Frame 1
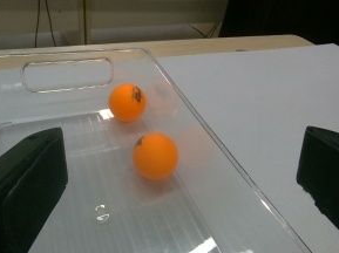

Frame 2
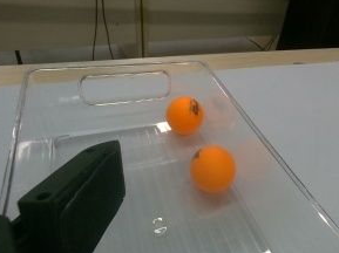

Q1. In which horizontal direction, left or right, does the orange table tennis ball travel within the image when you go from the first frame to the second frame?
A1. right

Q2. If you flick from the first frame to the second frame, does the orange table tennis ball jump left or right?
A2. right

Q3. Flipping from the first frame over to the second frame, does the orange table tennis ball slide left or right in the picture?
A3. right

